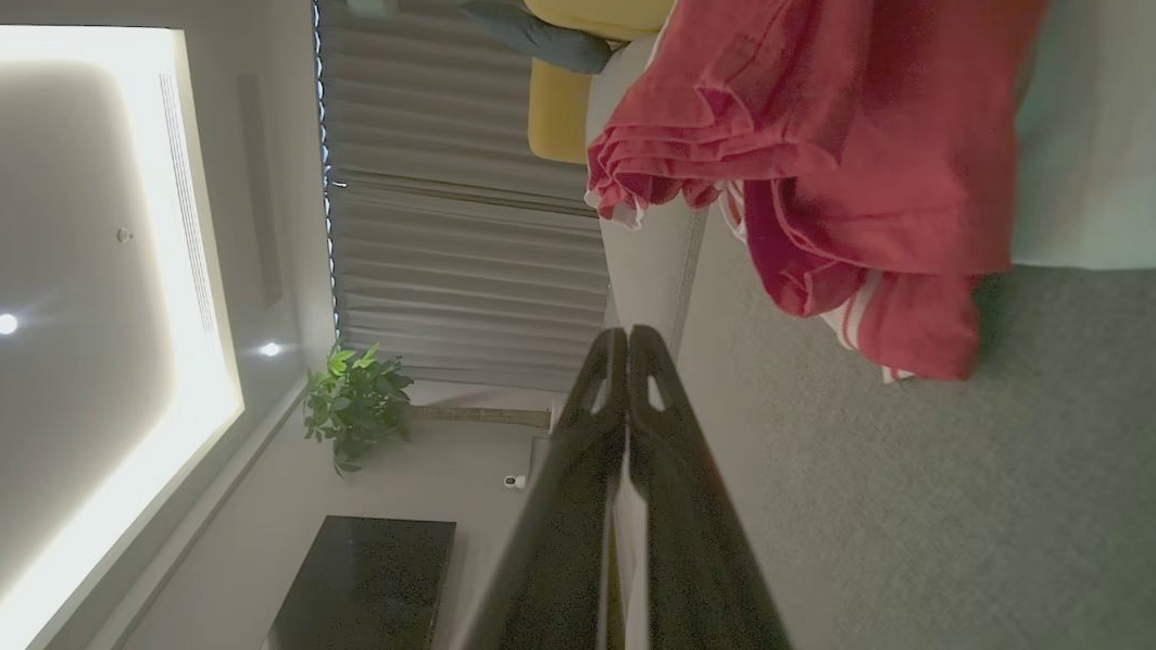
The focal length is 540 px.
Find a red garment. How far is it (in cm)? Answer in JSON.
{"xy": [822, 91], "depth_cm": 13.3}
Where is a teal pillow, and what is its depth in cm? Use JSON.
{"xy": [566, 48], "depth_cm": 172.2}
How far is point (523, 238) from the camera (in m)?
3.921
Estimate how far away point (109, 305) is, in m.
2.360
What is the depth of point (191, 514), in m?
2.873
